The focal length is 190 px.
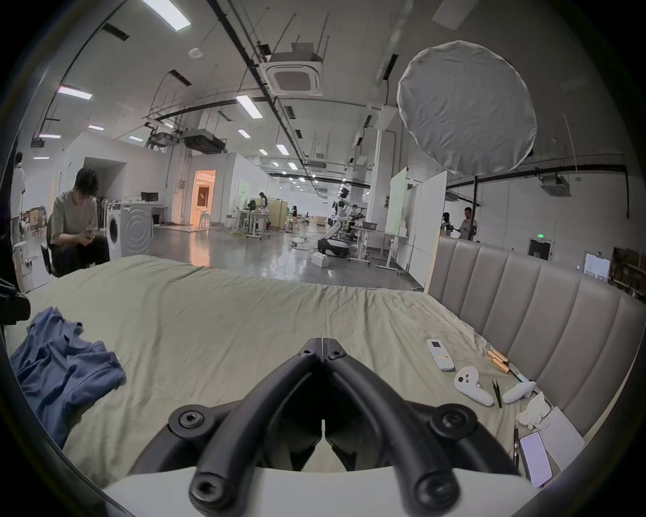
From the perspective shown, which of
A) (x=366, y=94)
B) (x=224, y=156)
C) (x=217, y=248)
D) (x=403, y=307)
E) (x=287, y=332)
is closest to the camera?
(x=287, y=332)

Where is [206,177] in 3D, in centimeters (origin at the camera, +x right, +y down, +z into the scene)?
(-454.5, -316.7, 612.1)

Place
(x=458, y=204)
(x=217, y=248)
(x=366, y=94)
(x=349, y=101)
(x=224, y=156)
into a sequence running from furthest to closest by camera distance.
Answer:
(x=458, y=204)
(x=224, y=156)
(x=349, y=101)
(x=366, y=94)
(x=217, y=248)

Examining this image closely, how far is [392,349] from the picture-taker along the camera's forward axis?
500mm

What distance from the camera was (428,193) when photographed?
2.720 m

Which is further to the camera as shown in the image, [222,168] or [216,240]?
[222,168]

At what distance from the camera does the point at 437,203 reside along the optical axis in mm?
2397

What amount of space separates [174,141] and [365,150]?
24.237 ft

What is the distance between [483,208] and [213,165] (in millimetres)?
11085

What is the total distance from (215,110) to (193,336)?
26.265 ft

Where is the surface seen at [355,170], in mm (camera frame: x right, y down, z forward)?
(1253, -3433, 6831)

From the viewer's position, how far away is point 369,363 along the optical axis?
1.438ft

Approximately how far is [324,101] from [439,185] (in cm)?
519.5

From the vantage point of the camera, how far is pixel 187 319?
1.547ft

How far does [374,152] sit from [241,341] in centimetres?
746.3

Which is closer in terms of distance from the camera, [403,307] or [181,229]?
[403,307]

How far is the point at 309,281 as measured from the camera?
251.6 cm

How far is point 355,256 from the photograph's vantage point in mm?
4423

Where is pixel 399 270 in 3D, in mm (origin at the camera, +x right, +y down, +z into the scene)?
(1553, 235, 3682)

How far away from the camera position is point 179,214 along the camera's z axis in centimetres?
585.5

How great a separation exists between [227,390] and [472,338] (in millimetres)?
785

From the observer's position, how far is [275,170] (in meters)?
7.043
